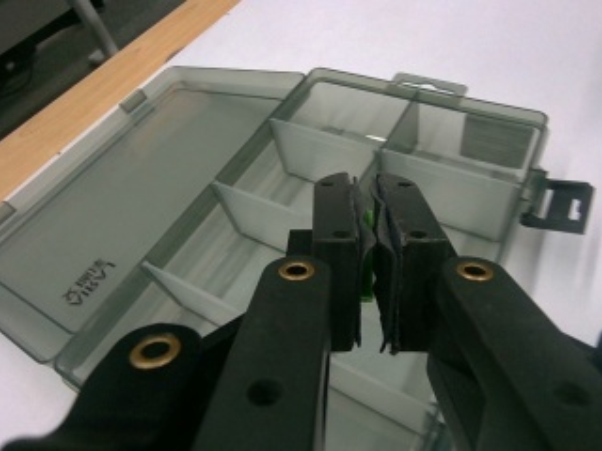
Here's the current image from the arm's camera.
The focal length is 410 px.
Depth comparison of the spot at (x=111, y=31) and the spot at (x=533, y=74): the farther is the spot at (x=111, y=31).
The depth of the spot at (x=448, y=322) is 0.071 m.
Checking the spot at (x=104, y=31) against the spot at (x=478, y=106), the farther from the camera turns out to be the spot at (x=104, y=31).
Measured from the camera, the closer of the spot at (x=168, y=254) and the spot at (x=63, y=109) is the spot at (x=168, y=254).
